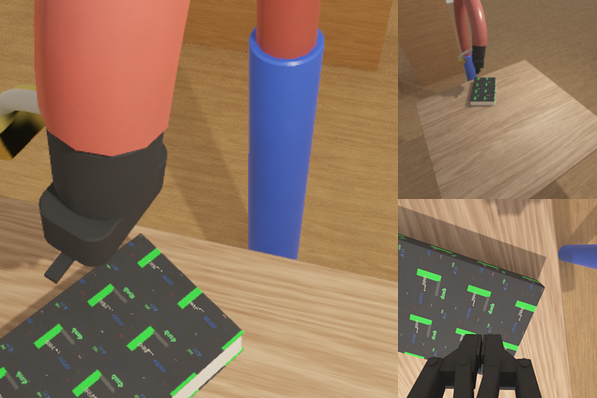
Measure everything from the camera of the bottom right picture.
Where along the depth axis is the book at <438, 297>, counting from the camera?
170 mm

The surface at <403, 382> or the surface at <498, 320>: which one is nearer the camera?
The surface at <498, 320>

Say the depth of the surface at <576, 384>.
1176 mm

